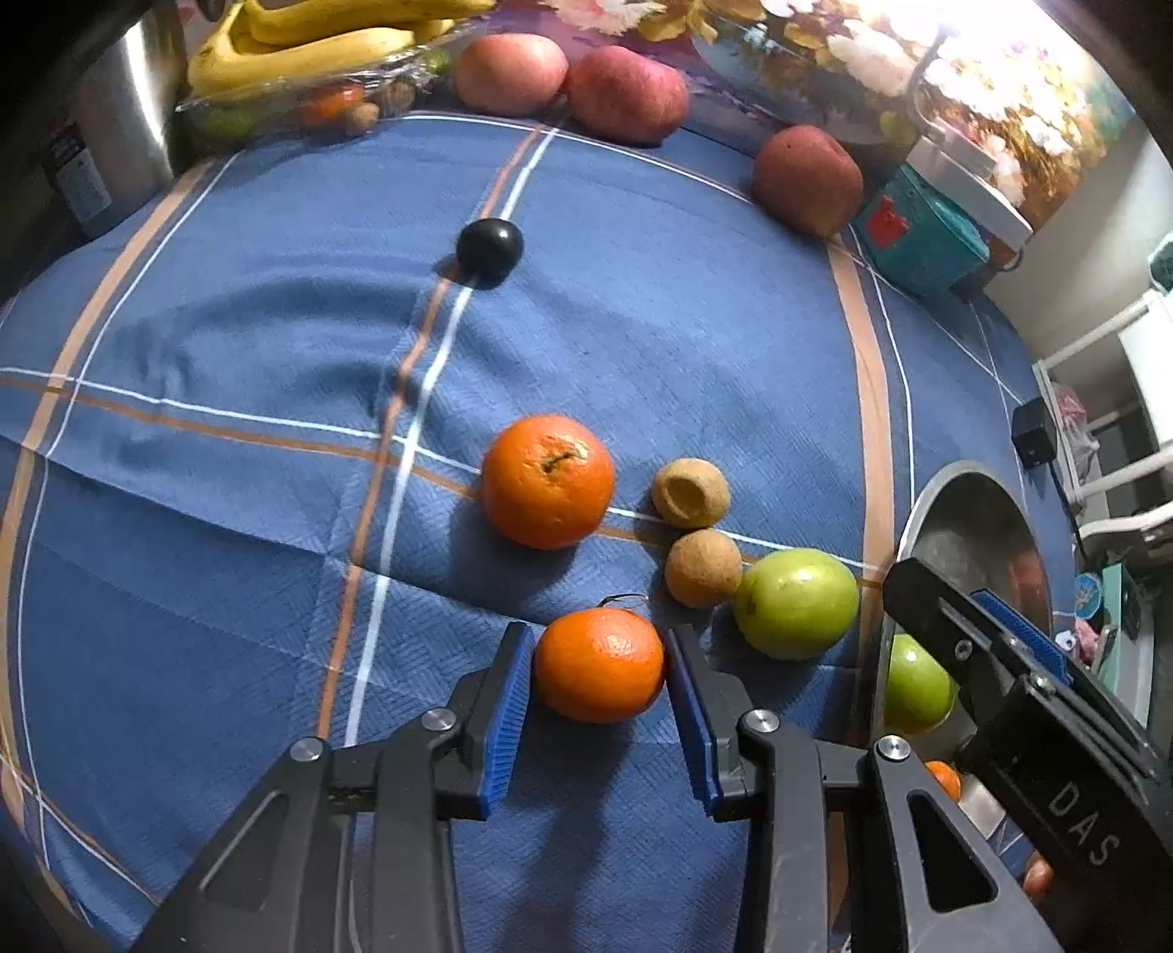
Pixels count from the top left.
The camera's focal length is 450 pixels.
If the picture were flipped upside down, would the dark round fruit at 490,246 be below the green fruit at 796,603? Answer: yes
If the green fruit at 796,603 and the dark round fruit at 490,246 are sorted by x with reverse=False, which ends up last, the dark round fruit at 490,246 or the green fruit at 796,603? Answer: the green fruit
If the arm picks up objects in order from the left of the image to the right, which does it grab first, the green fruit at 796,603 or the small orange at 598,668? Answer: the small orange
